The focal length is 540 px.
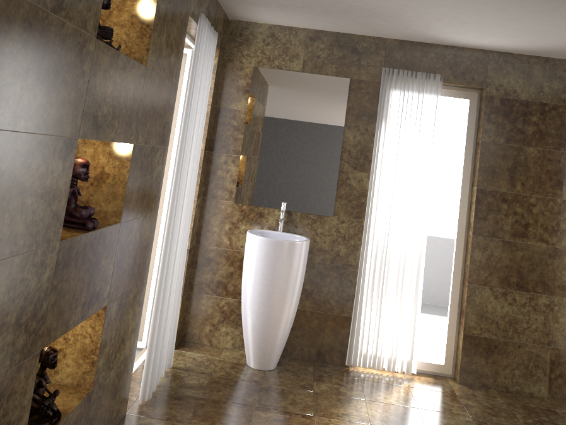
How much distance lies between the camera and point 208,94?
12.0 ft

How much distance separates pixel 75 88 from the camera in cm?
180

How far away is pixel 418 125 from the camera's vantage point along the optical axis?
412cm

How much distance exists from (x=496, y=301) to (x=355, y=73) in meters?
1.99

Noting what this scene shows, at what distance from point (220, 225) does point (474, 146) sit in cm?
208

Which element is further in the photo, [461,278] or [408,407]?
[461,278]

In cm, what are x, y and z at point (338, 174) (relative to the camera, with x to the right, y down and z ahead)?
(42, -29, 422)

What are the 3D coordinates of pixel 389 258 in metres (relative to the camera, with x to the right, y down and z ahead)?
(0.80, 0.33, 4.21)

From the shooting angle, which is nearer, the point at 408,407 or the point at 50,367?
the point at 50,367

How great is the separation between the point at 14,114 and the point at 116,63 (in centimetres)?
70

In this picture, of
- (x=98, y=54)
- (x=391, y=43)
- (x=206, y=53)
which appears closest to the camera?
(x=98, y=54)

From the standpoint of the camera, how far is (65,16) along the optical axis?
5.32ft

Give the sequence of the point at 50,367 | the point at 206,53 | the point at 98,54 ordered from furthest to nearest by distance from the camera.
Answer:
the point at 206,53
the point at 50,367
the point at 98,54

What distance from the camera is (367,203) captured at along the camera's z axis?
4.19 meters

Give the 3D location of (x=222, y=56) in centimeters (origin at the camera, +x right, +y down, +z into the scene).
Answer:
(-48, -121, 413)

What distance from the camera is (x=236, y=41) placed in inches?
164

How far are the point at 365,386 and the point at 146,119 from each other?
96.8 inches

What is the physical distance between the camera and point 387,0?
3.17 metres

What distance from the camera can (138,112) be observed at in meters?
2.46

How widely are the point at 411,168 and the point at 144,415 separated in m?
2.41

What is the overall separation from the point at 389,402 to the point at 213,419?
3.92 ft

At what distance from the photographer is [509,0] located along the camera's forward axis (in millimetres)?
2884

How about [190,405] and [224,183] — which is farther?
[224,183]
